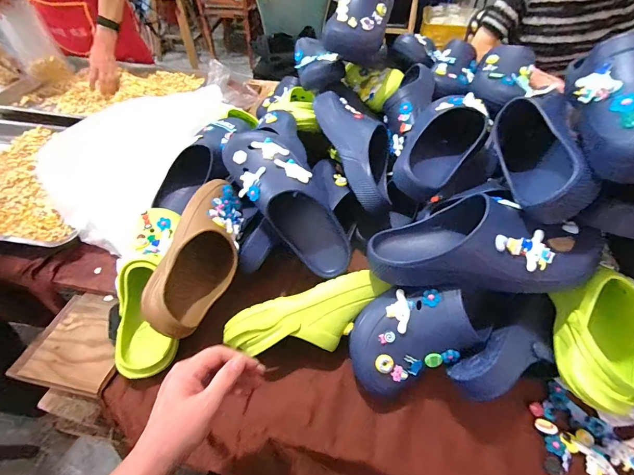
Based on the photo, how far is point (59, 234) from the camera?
2.215 feet

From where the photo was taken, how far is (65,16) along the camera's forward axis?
1.030 metres

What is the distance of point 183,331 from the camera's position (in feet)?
1.557

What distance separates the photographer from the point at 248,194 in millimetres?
553

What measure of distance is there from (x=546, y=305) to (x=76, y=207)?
90.7cm

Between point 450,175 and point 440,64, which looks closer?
point 450,175

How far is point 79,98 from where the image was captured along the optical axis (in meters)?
1.052

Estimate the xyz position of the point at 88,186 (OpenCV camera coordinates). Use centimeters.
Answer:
(-50.0, -11.1, 72.8)

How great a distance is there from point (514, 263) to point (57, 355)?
0.693 metres

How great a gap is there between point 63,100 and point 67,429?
3.183 feet

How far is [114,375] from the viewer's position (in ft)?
1.693

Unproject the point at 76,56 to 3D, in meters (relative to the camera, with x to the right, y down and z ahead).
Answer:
(-0.807, -0.607, 1.116)

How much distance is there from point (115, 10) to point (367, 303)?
114.0 cm

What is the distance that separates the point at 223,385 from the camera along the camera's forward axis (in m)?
0.321

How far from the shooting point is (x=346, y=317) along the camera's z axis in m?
0.523

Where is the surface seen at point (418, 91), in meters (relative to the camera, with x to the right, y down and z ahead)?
(0.210, -0.304, 0.692)

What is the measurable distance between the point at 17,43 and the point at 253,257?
1.155 metres

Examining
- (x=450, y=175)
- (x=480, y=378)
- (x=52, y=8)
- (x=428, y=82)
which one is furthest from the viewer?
(x=52, y=8)

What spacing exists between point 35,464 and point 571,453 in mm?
1316

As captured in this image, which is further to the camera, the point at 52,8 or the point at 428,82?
the point at 52,8

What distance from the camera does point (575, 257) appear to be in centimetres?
42.0

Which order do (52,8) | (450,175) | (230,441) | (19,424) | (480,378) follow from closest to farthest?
1. (480,378)
2. (230,441)
3. (450,175)
4. (52,8)
5. (19,424)

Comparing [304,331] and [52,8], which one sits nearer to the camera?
[304,331]
